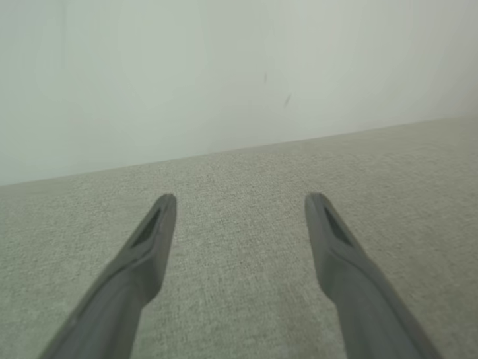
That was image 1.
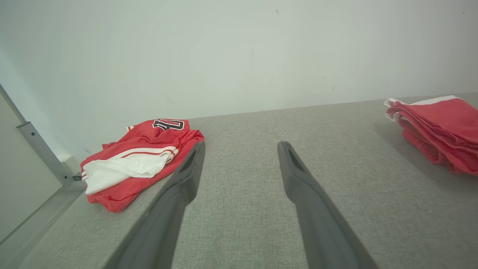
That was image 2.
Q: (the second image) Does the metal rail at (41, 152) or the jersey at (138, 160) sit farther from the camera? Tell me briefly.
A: The metal rail sits farther back.
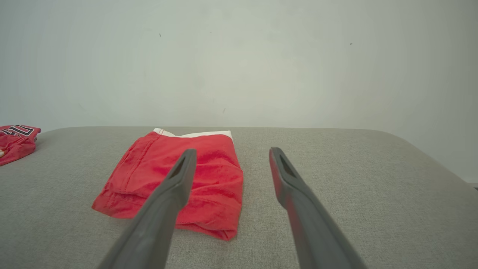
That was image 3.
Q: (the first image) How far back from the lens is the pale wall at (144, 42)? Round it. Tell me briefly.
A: The depth is 39 centimeters.
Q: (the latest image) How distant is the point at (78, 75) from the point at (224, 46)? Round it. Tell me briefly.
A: It's about 56 centimeters.
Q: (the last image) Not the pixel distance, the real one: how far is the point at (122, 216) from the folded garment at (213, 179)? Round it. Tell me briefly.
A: Estimated: 11 centimeters.
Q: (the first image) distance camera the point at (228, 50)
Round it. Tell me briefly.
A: The point at (228, 50) sits about 42 centimeters away.
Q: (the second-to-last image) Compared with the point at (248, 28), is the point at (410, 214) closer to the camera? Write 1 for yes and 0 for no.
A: 1
